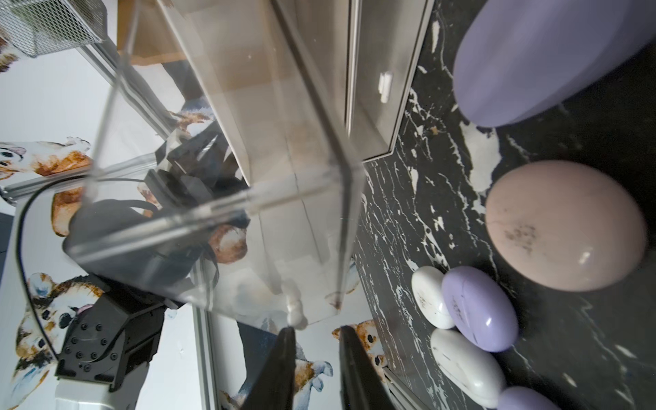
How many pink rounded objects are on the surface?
Just one
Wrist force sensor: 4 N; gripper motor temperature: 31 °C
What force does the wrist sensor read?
4 N
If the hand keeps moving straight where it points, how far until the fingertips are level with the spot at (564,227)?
0.9 cm
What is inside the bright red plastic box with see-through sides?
The see-through box isn't red; it is clear and colourless.
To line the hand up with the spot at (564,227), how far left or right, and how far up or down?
right: 8.9 cm, then up: 4.5 cm
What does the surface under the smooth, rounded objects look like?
It is dark with white, marble-like veins.
